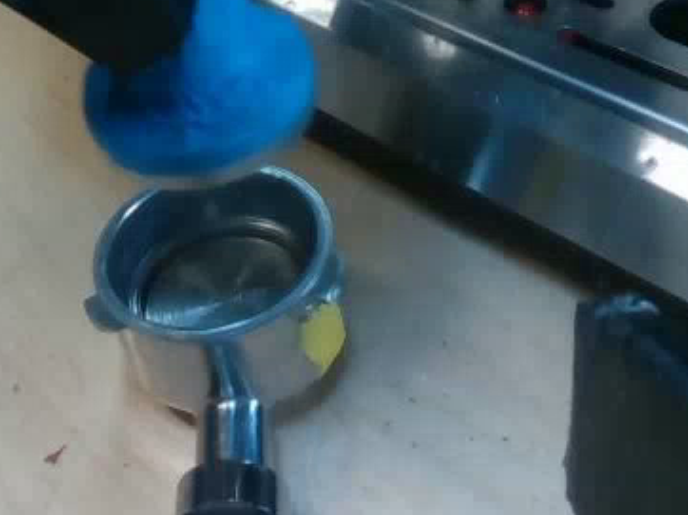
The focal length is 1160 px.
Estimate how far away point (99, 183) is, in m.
0.356
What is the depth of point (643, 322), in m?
0.102
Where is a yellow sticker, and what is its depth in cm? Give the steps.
Location: (324, 331)
Edge pixels: (308, 355), (341, 311)
Size in the image = sqrt((341 - 308)^2 + (355 - 311)^2) = 55 px
Actual size: about 1.3 cm
Depth = focal length * actual size / size in the image = 1160 * 1.3 / 55 = 27.4 cm
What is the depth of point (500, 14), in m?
0.301
